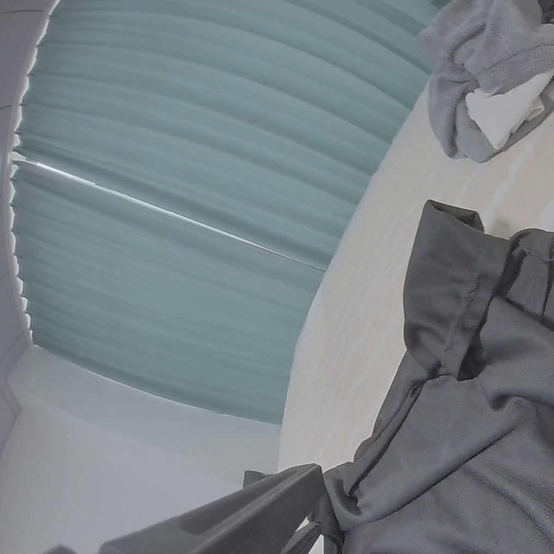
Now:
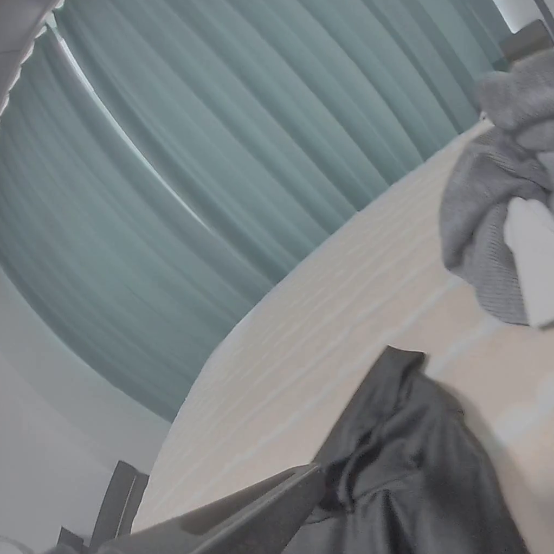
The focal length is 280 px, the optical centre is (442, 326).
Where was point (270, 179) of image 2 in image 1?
[290, 182]
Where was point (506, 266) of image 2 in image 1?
[475, 129]
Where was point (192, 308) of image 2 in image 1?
[268, 318]
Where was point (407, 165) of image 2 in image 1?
[398, 119]
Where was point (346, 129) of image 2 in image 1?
[334, 113]
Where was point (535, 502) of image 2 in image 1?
[517, 211]
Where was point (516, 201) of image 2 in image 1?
[468, 95]
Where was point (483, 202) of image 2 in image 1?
[451, 104]
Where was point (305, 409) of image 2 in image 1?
[393, 283]
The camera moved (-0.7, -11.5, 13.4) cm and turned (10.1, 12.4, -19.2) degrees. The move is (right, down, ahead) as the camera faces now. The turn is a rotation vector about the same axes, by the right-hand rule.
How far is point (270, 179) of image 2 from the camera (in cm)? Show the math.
Match in image 1: (290, 182)
Lens distortion: too large to triangulate
Estimated depth ≈ 105.7 cm
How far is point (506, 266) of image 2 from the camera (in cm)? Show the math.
Match in image 1: (475, 129)
Lens distortion: too large to triangulate
Estimated depth ≈ 17.9 cm
